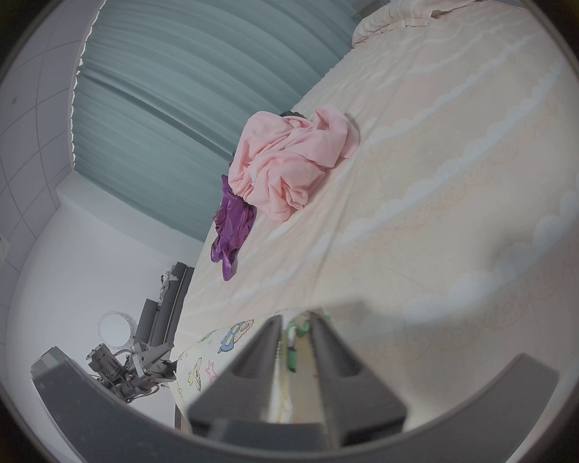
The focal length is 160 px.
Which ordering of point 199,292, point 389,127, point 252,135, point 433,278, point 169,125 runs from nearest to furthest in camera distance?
point 433,278, point 389,127, point 252,135, point 199,292, point 169,125

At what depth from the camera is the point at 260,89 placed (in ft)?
3.31

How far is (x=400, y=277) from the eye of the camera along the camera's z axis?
0.279ft

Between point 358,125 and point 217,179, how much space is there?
1.74 metres

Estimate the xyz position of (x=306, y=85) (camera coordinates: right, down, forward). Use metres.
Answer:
(0.128, -1.118, 0.992)

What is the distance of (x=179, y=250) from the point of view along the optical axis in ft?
6.91

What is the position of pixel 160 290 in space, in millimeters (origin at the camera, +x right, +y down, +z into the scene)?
(-1762, 801, 1797)

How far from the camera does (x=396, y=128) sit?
0.415ft

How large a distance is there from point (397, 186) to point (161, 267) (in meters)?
2.86

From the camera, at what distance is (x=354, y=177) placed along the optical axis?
0.15 meters

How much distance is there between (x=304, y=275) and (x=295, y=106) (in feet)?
3.39

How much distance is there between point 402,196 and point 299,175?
11.5cm

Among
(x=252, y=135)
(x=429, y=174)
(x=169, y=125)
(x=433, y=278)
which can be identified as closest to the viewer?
(x=433, y=278)

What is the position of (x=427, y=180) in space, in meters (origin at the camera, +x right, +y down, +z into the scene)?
(0.098, -0.036, 0.091)

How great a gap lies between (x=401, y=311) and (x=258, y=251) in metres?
0.22

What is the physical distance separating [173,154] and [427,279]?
1.99m

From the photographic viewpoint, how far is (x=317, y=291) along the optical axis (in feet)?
0.43

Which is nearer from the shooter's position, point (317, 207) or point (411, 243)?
point (411, 243)

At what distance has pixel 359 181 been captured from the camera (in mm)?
141

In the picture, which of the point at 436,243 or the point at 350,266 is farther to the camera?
the point at 350,266

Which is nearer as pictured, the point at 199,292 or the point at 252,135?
the point at 252,135

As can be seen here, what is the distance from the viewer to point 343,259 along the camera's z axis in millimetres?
125

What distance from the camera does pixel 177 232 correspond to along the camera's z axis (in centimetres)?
218.5
